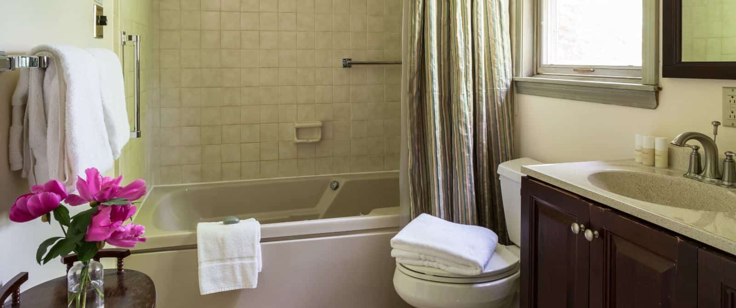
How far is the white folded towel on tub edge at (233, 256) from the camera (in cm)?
230.7
